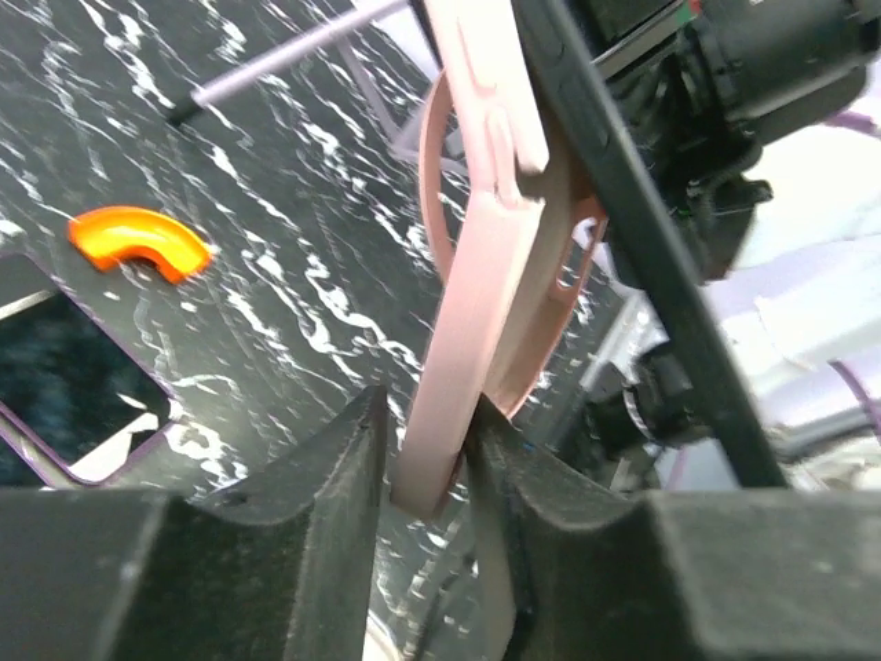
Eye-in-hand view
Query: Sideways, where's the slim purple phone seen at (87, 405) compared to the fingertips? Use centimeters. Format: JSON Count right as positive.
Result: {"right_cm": -20.2}
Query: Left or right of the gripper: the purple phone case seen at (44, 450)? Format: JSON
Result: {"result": "left"}
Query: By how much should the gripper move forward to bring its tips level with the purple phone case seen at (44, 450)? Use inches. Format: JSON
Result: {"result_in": 2.2}
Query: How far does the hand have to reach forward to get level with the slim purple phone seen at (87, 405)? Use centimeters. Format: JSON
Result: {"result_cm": 8.8}
